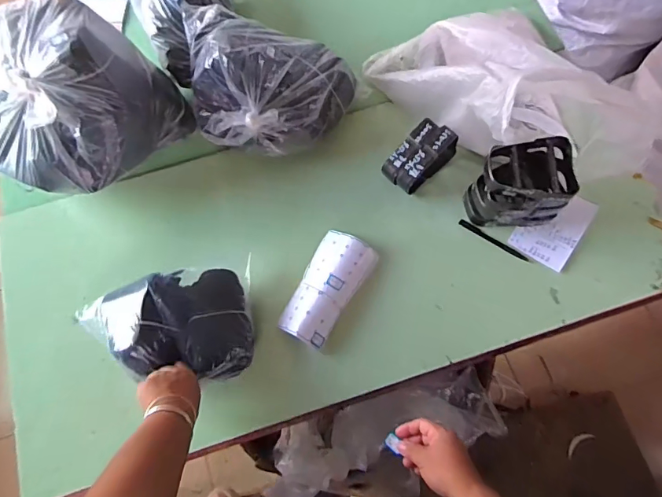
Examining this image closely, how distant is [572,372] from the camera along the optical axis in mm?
1542

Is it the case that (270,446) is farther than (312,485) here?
Yes

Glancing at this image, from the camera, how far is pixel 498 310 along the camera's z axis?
798mm

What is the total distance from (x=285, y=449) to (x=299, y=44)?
761 mm

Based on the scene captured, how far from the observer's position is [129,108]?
0.720m

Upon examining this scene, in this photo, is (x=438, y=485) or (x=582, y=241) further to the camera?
(x=582, y=241)

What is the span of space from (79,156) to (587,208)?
890mm

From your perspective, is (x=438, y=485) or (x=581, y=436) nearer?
(x=438, y=485)

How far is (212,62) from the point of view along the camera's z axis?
0.743 m

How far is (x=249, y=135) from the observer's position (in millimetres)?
801

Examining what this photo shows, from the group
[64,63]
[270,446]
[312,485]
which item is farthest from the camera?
[270,446]

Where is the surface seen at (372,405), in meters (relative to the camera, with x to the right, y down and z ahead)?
(0.082, 0.310, 0.906)

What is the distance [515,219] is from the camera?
83.2cm

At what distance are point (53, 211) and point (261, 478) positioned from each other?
97.2 cm

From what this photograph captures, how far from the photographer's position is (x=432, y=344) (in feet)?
2.516

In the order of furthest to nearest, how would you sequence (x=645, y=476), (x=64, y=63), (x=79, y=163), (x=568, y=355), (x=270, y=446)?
(x=568, y=355) → (x=645, y=476) → (x=270, y=446) → (x=79, y=163) → (x=64, y=63)

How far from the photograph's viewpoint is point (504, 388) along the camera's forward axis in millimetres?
1430

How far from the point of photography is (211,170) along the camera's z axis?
3.066ft

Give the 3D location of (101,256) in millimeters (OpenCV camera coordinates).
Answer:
(-426, 15, 849)

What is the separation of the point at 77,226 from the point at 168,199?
16.9 cm

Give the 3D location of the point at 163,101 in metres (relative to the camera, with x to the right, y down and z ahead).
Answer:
(-0.301, -0.265, 0.823)

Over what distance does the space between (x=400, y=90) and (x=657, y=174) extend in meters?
1.038

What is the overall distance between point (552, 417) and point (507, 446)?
163 mm
